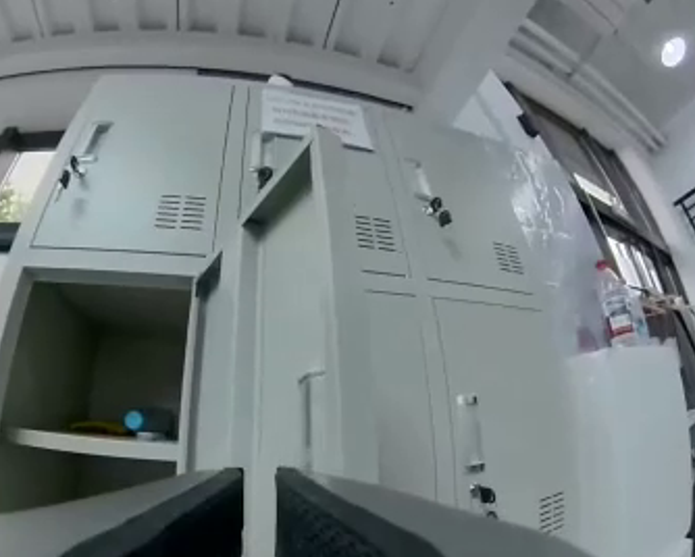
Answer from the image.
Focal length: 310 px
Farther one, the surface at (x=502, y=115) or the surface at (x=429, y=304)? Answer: the surface at (x=502, y=115)
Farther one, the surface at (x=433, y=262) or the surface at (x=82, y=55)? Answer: the surface at (x=82, y=55)
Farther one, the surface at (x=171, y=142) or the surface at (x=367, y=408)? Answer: the surface at (x=171, y=142)
